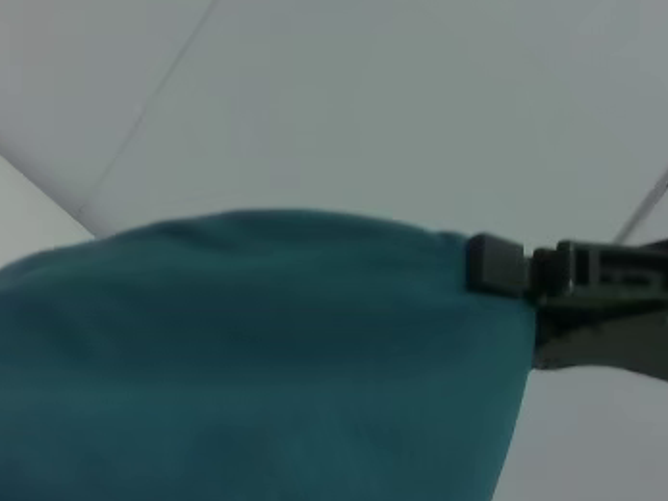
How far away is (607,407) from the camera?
0.835m

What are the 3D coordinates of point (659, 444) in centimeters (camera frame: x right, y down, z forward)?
(22.1, 13.2, 82.0)

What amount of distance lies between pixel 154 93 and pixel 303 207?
0.577 feet

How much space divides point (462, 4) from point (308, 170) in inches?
6.82

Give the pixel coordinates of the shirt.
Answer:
(135, 484)

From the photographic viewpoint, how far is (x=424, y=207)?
89.9 centimetres

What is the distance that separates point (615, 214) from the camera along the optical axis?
846 millimetres

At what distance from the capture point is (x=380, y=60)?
92.5 cm

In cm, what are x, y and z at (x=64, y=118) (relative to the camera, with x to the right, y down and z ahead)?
(-23.9, -11.8, 103.2)

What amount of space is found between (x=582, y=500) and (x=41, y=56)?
1.957 ft

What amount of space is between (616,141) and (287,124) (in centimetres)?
25.8

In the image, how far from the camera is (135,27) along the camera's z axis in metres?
1.013

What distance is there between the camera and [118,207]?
100.3 cm

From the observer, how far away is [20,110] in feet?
3.440

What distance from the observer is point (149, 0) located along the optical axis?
101.0 centimetres
